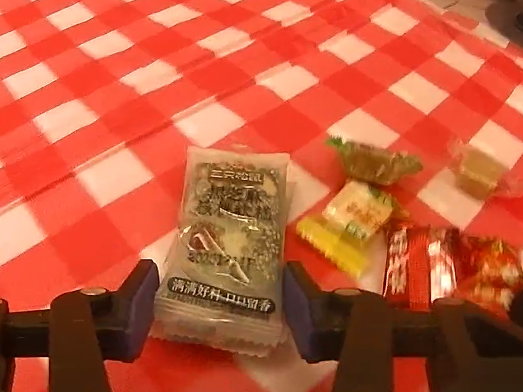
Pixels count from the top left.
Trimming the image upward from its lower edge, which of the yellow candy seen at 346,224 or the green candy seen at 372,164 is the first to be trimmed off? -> the yellow candy
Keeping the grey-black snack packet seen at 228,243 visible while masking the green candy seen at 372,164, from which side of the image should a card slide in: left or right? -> right
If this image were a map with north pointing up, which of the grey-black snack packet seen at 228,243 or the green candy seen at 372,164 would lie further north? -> the green candy
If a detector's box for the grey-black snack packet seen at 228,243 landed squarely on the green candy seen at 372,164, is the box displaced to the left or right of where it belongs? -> right
